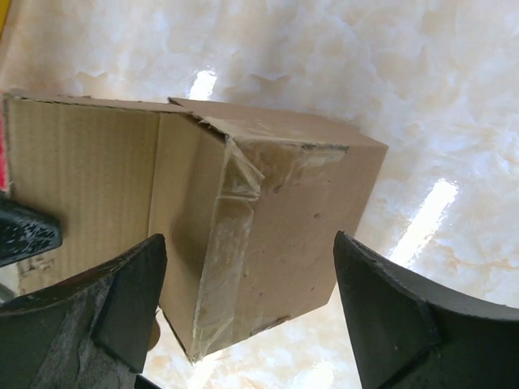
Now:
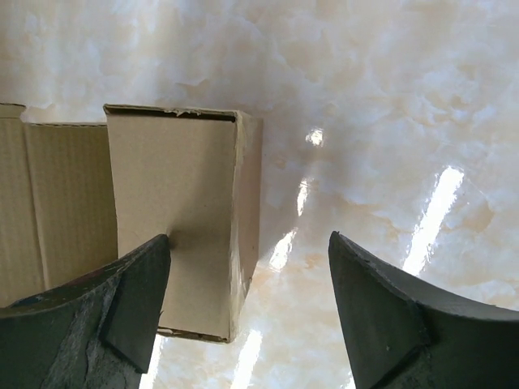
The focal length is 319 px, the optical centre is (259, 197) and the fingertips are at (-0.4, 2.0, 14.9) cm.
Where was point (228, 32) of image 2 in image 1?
[319, 29]
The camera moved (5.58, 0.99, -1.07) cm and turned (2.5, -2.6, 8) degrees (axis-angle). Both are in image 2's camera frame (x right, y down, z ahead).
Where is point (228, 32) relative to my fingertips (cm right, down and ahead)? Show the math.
Same point in image 1: (319, 29)
Lens distortion: small
Without the rotation = (319, 29) rotated by (-2.5, 2.6, -8) degrees = (310, 38)
Disparity in x = 310 - 228 = 82 px
Pixels from centre = 310 - 259 = 51 px
Depth = (focal length · move right - pixels from centre · move ahead) / disparity = (319 · 5.58 - 51 · (-1.07)) / 82 = (1780.02 - (-54.57)) / 82 = 1834.59 / 82 = 22.4 cm
Right of the camera ≈ -2.2 cm
Down from the camera ≈ -11.8 cm
Offset = (right, down, depth) - fingertips = (-2.2, -11.8, 22.4) - (-0.4, 2.0, 14.9) = (-1.8, -13.8, 7.5) cm
Between the fingers? no
